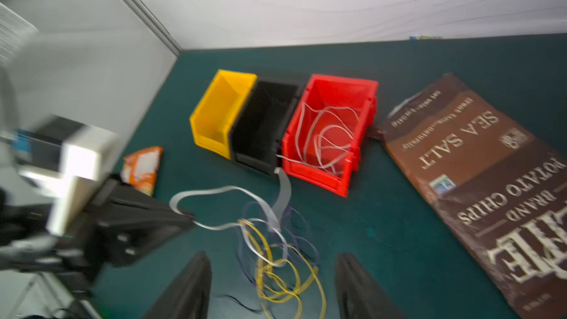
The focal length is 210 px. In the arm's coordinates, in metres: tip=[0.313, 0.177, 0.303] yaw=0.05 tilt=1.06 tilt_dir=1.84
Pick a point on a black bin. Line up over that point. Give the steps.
Black bin: at (266, 111)
Where the gripper would land: (342, 280)
Error right in the picture ≈ -0.119 m
Error up in the picture ≈ 0.327 m
Picture right, in the arm's axes = (cos(yaw), sin(yaw)) = (cos(0.05), sin(0.05)) = (0.999, 0.050)
Picture up, in the arm's axes = (-sin(yaw), cos(yaw)) = (-0.050, 0.999)
Move = error right × picture right + error up × picture up = -0.119 × (0.999, 0.050) + 0.327 × (-0.050, 0.999) = (-0.135, 0.321) m
New position = tip + move = (0.313, 0.177) + (-0.135, 0.321) = (0.178, 0.498) m
Length of the move = √((-0.135)² + 0.321²) = 0.348 m
Lined up before moving (within 0.02 m)? 0.348 ≥ 0.02, so no
